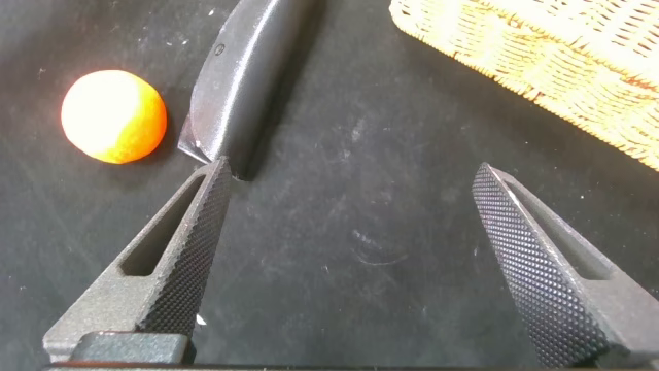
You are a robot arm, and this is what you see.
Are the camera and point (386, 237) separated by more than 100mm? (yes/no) yes
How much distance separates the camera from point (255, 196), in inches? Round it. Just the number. 10
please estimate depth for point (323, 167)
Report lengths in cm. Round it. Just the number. 25
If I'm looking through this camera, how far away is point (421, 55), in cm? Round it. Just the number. 25
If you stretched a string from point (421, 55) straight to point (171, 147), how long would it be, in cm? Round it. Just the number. 22
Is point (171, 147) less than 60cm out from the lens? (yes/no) yes
